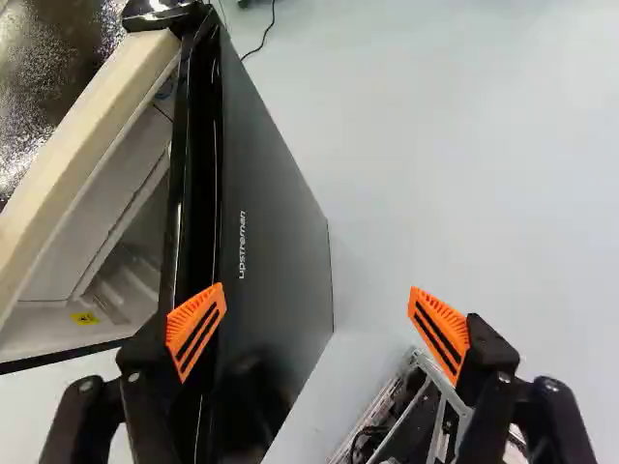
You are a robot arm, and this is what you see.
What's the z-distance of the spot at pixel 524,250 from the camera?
850mm

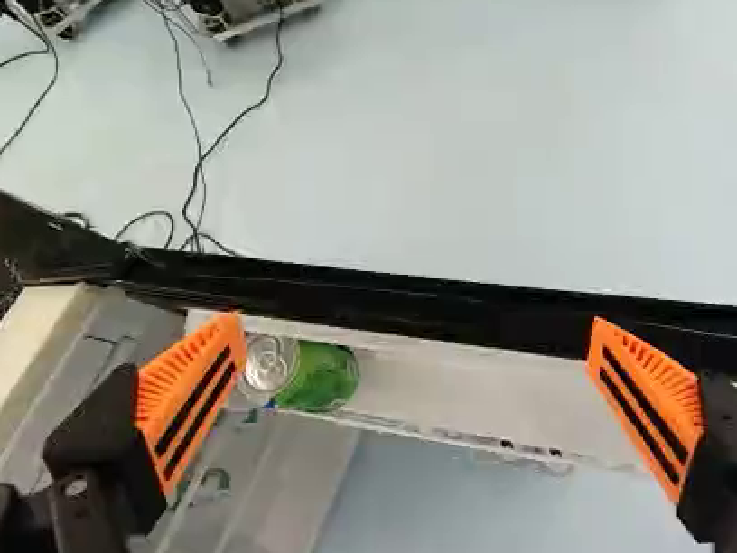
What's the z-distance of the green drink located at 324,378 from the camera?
360mm

